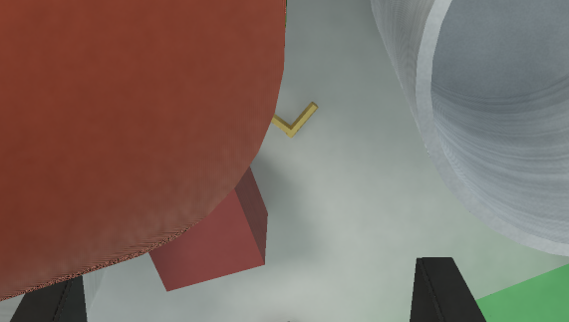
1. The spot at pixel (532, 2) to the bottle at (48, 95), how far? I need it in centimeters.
About 20.5 centimetres
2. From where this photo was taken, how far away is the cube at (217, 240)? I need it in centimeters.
About 23.7 centimetres
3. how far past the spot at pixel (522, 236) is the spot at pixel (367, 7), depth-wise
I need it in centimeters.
About 7.9 centimetres
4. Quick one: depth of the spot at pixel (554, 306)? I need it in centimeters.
About 26.4 centimetres
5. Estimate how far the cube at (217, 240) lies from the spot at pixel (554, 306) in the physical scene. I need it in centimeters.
About 12.2 centimetres
